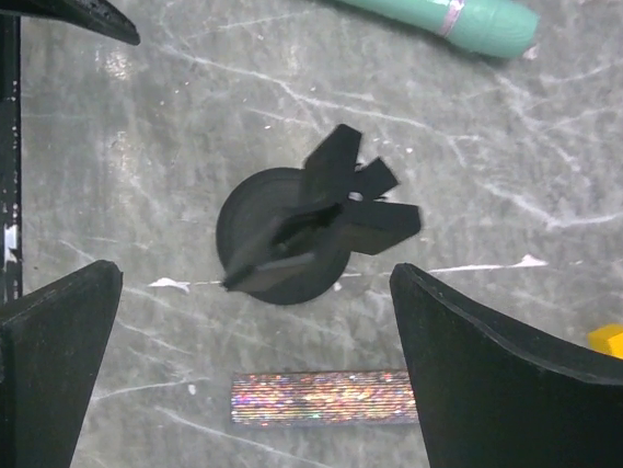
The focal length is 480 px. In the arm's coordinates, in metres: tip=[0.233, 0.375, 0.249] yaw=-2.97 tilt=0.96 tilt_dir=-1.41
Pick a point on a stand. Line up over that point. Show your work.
Stand: at (310, 230)
Spot straight below the gripper: (252, 269)
Error right in the image ~ 0.020 m
Error up in the image ~ 0.013 m
Image right, in the arm's axes = (cos(yaw), sin(yaw)) = (cos(-2.97), sin(-2.97)) = (-0.985, -0.171)
Image up, in the arm's axes = (-sin(yaw), cos(yaw)) = (0.171, -0.985)
Move = error right * image right + error up * image up = 0.020 * (-0.985, -0.171) + 0.013 * (0.171, -0.985) = (-0.017, -0.016) m
New position = tip + move = (0.233, 0.375) + (-0.017, -0.016) = (0.216, 0.359) m
Distance to move = sqrt((-0.017)**2 + (-0.016)**2) = 0.023 m
Lined up before the move (within 0.02 m)? 0.023 >= 0.02, so no
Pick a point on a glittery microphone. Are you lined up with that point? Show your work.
Glittery microphone: at (323, 398)
Spot straight below the gripper: (252, 269)
Error right in the image ~ 0.048 m
Error up in the image ~ -0.101 m
Image right, in the arm's axes = (cos(yaw), sin(yaw)) = (cos(-2.97), sin(-2.97)) = (-0.985, -0.171)
Image up, in the arm's axes = (-sin(yaw), cos(yaw)) = (0.171, -0.985)
Move = error right * image right + error up * image up = 0.048 * (-0.985, -0.171) + (-0.101) * (0.171, -0.985) = (-0.065, 0.091) m
New position = tip + move = (0.233, 0.375) + (-0.065, 0.091) = (0.168, 0.466) m
Distance to move = sqrt((-0.065)**2 + 0.091**2) = 0.112 m
Lined up (within 0.02 m)? 0.112 >= 0.02, so no
